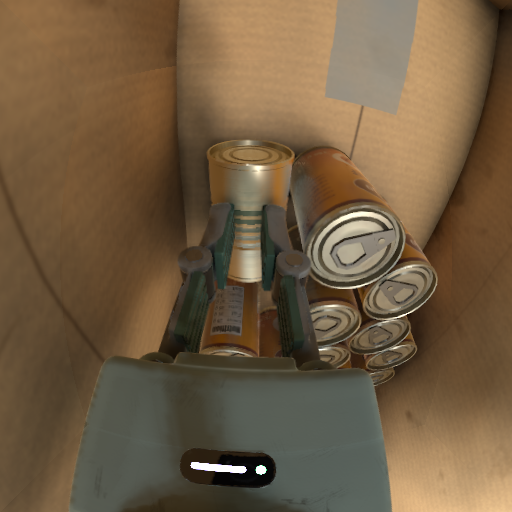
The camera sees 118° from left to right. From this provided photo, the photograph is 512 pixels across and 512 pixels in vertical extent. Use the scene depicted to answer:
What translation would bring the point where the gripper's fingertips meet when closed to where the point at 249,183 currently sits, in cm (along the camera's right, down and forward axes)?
(0.2, -2.8, -0.6)

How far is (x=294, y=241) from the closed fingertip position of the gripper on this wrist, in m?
0.070

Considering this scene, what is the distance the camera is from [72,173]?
6.4cm

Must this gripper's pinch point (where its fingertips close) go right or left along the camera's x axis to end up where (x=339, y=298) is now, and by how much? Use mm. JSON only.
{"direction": "right", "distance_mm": 56}

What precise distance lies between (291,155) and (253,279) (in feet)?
0.292

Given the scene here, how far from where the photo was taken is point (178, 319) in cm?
8.0

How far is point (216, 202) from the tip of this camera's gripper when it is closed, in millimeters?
32

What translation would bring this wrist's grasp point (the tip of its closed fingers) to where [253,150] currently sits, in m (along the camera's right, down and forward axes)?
(0.003, -0.056, 0.014)

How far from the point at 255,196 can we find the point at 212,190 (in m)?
0.029

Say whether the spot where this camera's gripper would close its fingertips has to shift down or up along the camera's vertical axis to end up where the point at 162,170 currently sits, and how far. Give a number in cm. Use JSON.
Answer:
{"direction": "up", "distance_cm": 4.2}

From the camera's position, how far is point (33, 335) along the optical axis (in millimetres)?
52

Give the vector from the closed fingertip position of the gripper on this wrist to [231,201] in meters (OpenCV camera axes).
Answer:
(-0.009, -0.020, 0.004)

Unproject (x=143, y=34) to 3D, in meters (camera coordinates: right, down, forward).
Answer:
(-0.053, -0.104, 0.076)

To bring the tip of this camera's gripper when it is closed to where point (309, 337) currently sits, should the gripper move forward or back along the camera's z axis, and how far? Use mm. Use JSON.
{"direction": "back", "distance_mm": 53}

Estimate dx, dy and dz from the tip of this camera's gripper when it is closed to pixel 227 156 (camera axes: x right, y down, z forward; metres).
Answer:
(-0.012, -0.048, 0.003)

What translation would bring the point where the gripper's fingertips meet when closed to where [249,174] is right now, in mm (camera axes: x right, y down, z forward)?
(2, -32, -9)

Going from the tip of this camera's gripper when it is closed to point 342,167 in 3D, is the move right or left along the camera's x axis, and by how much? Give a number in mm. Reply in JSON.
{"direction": "right", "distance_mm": 54}

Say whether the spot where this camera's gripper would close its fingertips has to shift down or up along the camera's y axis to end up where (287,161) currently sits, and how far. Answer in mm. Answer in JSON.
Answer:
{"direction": "up", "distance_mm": 41}

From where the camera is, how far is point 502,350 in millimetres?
112
